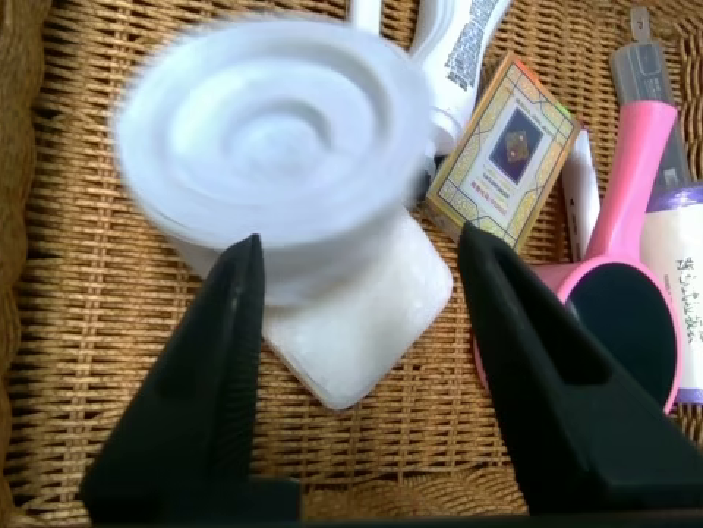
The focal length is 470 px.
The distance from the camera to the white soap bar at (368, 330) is 204 millimetres.
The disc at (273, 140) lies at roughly 163 millimetres from the camera.
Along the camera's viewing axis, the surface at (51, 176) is 176 millimetres out.
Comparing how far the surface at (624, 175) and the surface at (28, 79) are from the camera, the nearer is the surface at (28, 79).
